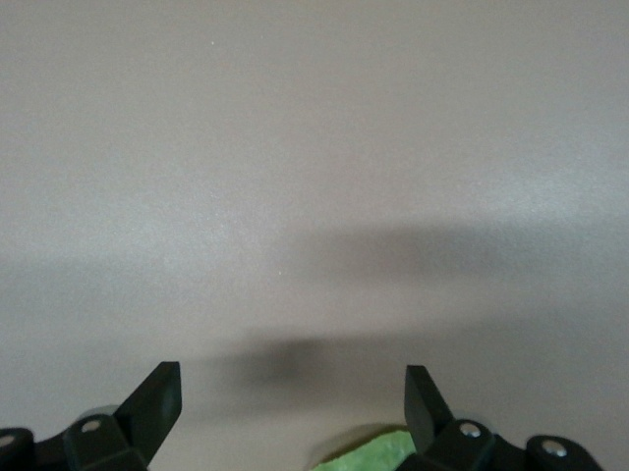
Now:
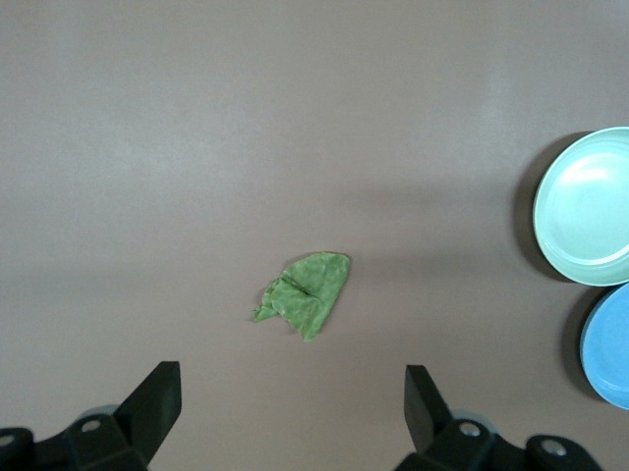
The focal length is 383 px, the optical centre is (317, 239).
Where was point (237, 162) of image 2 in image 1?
[203, 236]
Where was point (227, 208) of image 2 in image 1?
[183, 334]
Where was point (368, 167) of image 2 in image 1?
[483, 233]
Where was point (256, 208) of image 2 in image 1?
[244, 332]
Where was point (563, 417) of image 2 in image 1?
out of view
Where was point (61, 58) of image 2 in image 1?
out of view
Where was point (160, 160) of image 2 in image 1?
[46, 239]
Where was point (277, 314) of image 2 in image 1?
out of view
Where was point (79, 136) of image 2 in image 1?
out of view
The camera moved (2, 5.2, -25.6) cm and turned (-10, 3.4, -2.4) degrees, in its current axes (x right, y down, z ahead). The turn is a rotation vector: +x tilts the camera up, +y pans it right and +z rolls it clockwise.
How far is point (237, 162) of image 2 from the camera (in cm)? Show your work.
Same point in image 1: (203, 236)
Lens distortion: small
Corrected for the turn = (203, 236) rotated by (10, -3.4, 2.4) degrees = (177, 162)
Parallax in x = 177 − 237 = -60 px
Pixels from centre = 177 − 317 = -140 px
Depth = (focal length × move right − pixels from centre × move ahead) / parallax = (383 × 2 − (-140) × (-25.6)) / (-60) = (766 − 3584) / (-60) = -2818 / (-60) = 47.0 cm
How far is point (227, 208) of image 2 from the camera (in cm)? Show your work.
Same point in image 1: (183, 334)
Lens distortion: small
Corrected for the turn = (183, 334) rotated by (10, -3.4, 2.4) degrees = (158, 261)
Parallax in x = 158 − 227 = -69 px
Pixels from centre = 158 − 317 = -159 px
Depth = (focal length × move right − pixels from centre × move ahead) / parallax = (383 × 2 − (-159) × (-25.6)) / (-69) = (766 − 4070.4) / (-69) = -3304.4 / (-69) = 47.9 cm
